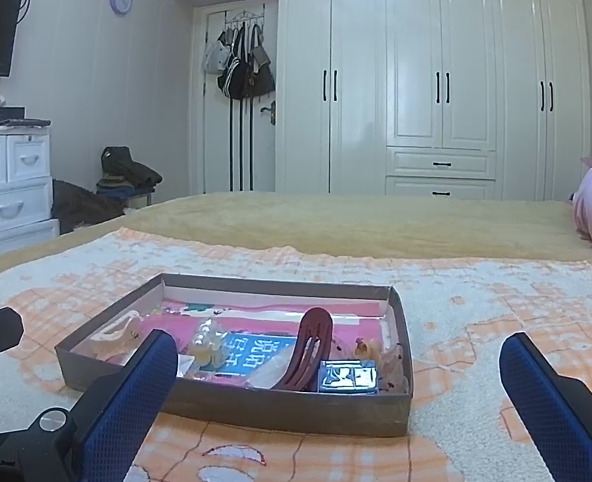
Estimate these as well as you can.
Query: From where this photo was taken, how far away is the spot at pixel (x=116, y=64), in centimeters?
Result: 237.8 cm
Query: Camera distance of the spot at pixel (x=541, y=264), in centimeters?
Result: 64.7 cm
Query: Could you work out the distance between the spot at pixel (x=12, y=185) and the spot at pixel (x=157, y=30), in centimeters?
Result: 202.9 cm
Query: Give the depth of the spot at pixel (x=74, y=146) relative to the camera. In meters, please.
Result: 2.126 m
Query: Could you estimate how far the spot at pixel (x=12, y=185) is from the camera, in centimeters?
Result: 135.7 cm
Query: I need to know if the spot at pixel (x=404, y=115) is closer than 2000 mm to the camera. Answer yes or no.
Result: no
